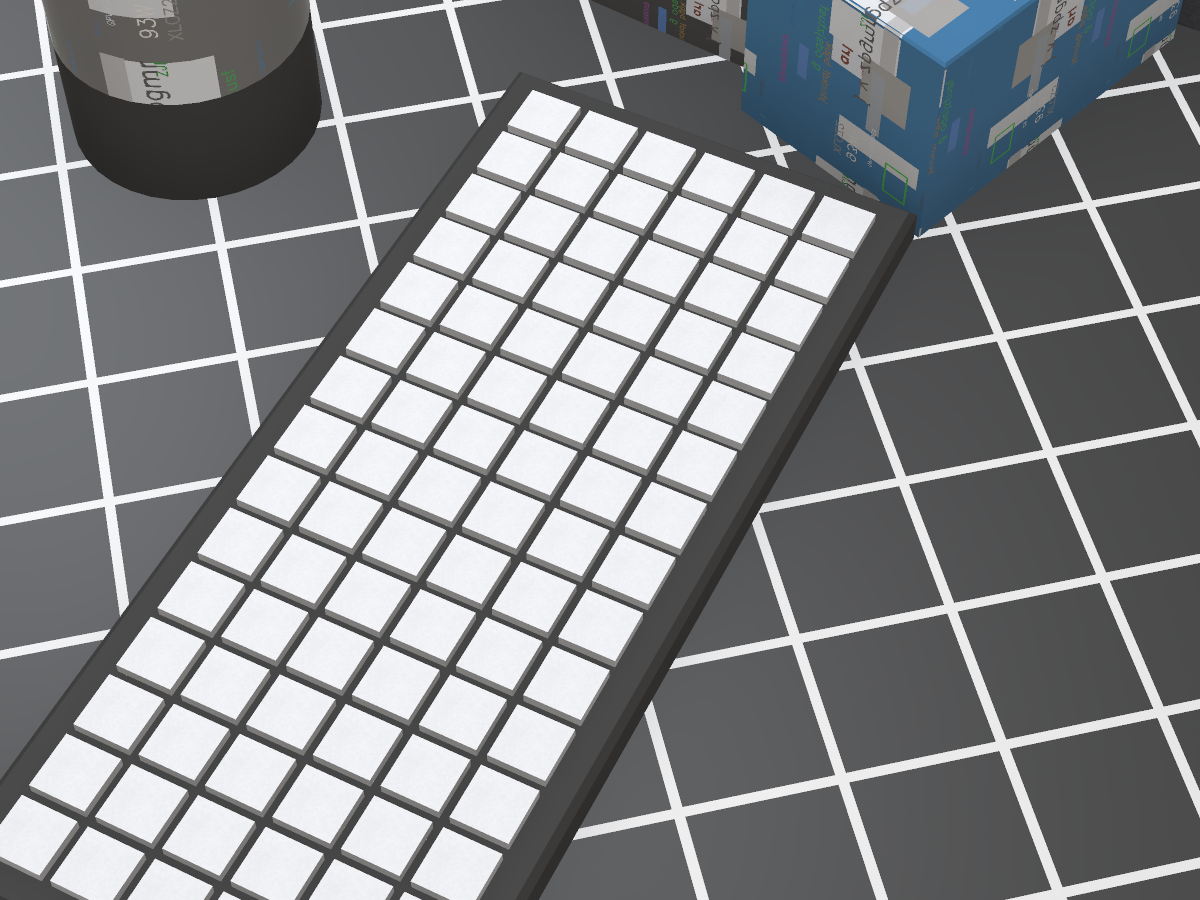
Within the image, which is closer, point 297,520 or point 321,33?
point 297,520

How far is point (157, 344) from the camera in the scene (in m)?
0.698

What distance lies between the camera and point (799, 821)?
1.993ft

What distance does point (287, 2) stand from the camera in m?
0.697

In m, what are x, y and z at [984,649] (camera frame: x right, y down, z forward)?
(0.100, 0.052, 0.637)

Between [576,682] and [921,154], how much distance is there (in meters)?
0.191

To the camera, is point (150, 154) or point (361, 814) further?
point (150, 154)

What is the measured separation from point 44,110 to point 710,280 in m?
0.218

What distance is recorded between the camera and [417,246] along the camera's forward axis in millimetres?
701

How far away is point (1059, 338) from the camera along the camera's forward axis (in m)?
0.699

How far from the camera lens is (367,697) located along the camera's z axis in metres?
0.609

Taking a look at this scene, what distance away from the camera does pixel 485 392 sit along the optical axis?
0.666 meters

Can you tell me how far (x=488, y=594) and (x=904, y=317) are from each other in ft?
0.516

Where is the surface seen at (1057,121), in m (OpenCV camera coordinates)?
(0.138, -0.099, 0.744)

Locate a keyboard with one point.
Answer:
[461, 530]

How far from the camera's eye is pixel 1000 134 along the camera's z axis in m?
0.719

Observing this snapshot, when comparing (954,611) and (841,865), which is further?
(954,611)

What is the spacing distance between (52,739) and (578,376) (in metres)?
0.171
